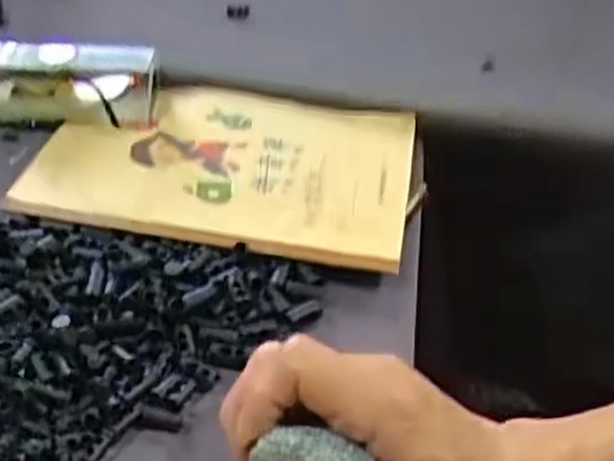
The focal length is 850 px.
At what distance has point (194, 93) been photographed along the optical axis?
527 mm

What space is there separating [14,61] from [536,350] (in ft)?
1.626

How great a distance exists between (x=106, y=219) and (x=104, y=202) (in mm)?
13

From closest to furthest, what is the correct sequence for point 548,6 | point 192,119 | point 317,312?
point 317,312
point 192,119
point 548,6

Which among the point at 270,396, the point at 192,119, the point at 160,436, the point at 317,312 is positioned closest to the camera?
the point at 270,396

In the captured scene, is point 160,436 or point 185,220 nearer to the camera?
point 160,436

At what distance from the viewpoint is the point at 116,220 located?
17.20 inches

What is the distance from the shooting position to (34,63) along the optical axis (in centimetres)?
49.1

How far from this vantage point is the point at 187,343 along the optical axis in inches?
14.85

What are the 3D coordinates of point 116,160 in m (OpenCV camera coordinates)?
(-0.107, -0.039, 0.472)

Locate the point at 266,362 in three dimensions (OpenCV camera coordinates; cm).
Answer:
(-1.5, 4.7, 30.3)

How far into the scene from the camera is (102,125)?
0.500m

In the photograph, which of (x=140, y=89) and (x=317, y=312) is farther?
(x=140, y=89)

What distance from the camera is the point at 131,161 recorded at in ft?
1.540

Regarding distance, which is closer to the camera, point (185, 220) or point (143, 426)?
point (143, 426)

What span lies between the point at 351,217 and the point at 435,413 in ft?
0.568

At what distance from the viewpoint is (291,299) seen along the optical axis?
40.8 cm

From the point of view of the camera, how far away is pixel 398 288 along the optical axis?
1.376 feet

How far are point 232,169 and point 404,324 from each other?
13.1 cm

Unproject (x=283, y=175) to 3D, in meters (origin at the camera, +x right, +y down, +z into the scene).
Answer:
(-0.014, -0.030, 0.471)

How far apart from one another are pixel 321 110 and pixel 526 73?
48.3 centimetres

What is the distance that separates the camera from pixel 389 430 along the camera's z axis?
0.975 feet
